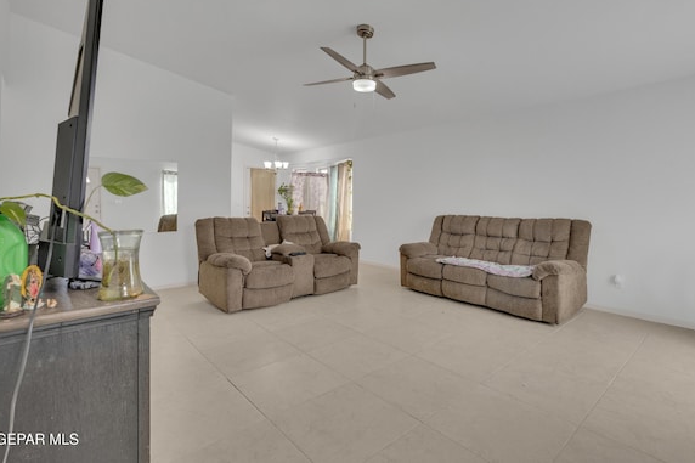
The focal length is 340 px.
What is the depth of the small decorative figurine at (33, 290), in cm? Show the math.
Endpoints: (31, 264), (31, 309)
Physical size ≈ 9.8 cm
Size in pixels = 309 − 264 = 45 px
Depth = focal length × physical size ÷ size in pixels = 340 × 9.8 ÷ 45 = 74.0 cm
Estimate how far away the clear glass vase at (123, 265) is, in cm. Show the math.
Endpoints: (120, 230), (120, 299)
Physical size ≈ 18.1 cm
Size in pixels = 299 − 230 = 69 px
Depth = focal length × physical size ÷ size in pixels = 340 × 18.1 ÷ 69 = 89.2 cm
